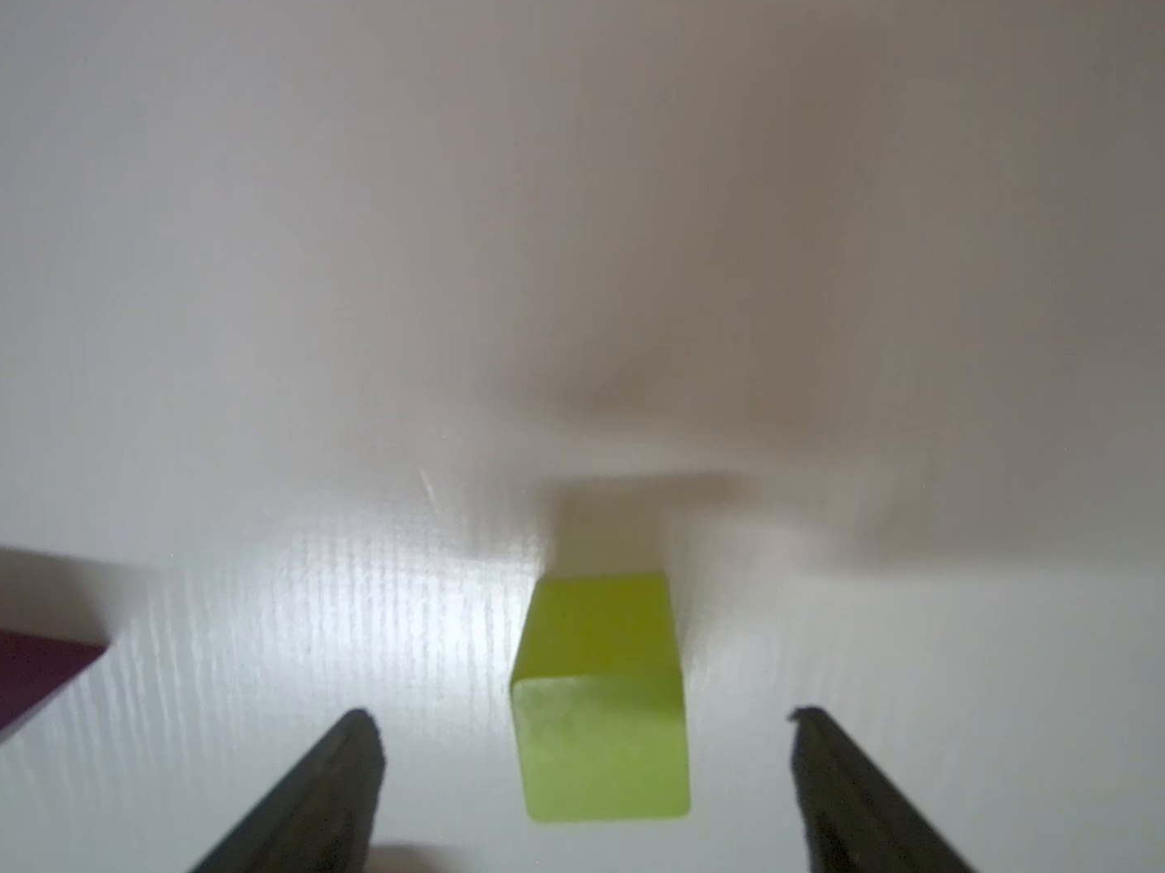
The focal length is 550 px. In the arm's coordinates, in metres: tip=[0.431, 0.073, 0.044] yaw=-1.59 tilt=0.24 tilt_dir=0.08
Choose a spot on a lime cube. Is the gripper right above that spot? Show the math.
Lime cube: pixel (602, 698)
Going straight down, the gripper lands at: (582, 734)
Error right in the picture ≈ 0.004 m
Error up in the picture ≈ 0.006 m
Picture right, in the arm's axes = (cos(yaw), sin(yaw)) = (cos(-1.59), sin(-1.59)) = (-0.019, -1.000)
Picture up, in the arm's axes = (-sin(yaw), cos(yaw)) = (1.000, -0.019)
Move = error right × picture right + error up × picture up = 0.004 × (-0.019, -1.000) + 0.006 × (1.000, -0.019) = (0.006, -0.004) m
New position = tip + move = (0.431, 0.073) + (0.006, -0.004) = (0.437, 0.069) m
Length of the move = √(0.006² + (-0.004)²) = 0.007 m
Lined up (within 0.02 m)? 0.007 < 0.02, so yes
